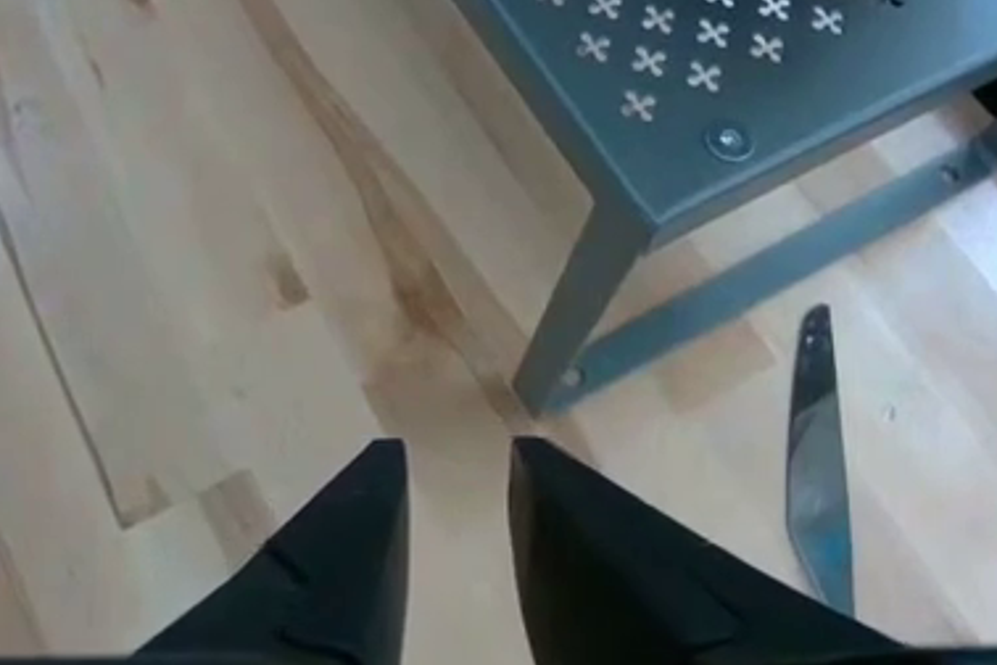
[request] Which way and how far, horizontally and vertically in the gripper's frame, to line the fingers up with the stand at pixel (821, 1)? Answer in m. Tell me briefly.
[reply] You'd move 0.078 m right and 0.059 m up.
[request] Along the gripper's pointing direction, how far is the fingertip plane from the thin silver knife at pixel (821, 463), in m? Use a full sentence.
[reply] The forward distance from the fingertips along the gripper's axis to the thin silver knife at pixel (821, 463) is 0.153 m.
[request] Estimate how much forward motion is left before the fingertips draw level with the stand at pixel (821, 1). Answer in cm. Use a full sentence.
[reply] The fingertips would draw even with the stand at pixel (821, 1) after a forward move of 9.6 cm.
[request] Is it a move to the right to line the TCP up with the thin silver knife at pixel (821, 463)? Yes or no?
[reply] Yes.
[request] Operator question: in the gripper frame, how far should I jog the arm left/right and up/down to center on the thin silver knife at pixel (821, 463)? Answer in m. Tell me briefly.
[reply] Move 0.129 m right and 0.081 m down.
